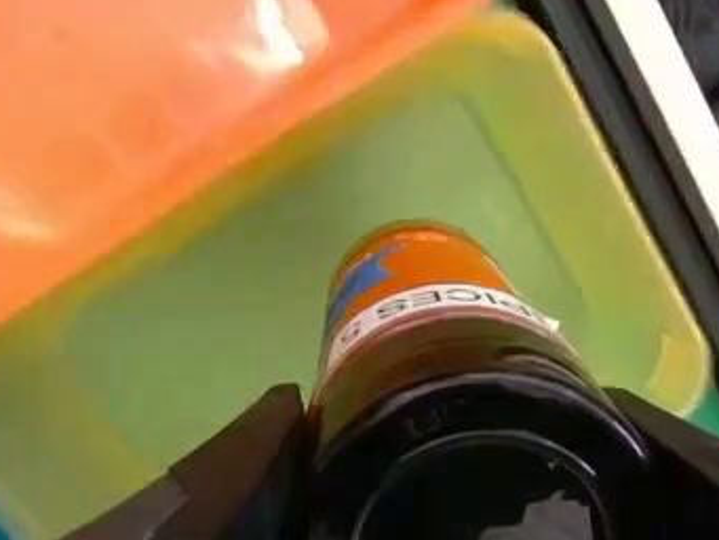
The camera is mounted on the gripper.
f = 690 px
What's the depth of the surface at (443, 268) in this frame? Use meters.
0.115
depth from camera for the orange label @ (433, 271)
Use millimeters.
113
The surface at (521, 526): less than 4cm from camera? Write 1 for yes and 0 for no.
0
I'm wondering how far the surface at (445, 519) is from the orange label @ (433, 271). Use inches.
1.8
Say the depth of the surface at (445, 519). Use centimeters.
7.6
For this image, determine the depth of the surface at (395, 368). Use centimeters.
8.3
